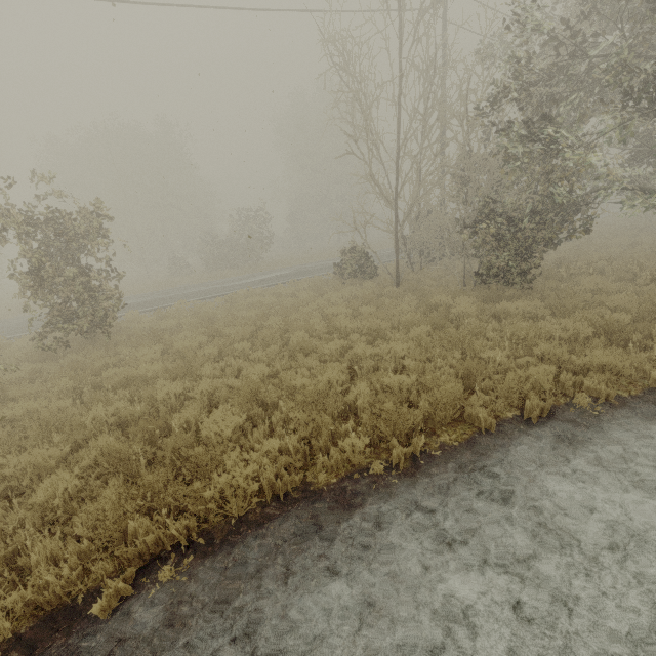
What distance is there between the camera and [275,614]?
311 cm

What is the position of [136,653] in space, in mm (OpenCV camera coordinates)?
(-1707, 2907, 2930)

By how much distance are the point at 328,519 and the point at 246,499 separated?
1149mm

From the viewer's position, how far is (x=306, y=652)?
9.30 ft

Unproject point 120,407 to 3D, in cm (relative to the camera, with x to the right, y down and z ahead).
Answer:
(-418, 160, 661)

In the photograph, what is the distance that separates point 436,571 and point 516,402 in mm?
3052

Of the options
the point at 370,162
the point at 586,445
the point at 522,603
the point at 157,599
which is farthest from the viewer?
the point at 370,162

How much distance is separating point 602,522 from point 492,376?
292 centimetres

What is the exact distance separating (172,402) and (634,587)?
23.4 ft

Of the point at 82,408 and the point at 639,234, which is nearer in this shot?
the point at 82,408

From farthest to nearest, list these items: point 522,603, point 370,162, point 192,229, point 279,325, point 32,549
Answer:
point 192,229 > point 370,162 > point 279,325 > point 32,549 > point 522,603

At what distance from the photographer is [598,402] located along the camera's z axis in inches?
210

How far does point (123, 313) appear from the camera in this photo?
16.7m

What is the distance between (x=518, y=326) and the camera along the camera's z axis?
7395 mm

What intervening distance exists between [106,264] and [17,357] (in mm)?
4025

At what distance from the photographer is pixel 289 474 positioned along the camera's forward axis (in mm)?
4703

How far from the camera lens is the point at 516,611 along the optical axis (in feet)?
9.73

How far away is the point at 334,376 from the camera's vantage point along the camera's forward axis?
6.27m

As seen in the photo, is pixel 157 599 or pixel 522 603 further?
pixel 157 599

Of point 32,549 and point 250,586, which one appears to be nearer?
point 250,586

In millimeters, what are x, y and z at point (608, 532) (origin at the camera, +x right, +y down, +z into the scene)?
(2990, 2181, 3498)

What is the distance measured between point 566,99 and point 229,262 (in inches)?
1118

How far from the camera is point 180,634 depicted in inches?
119
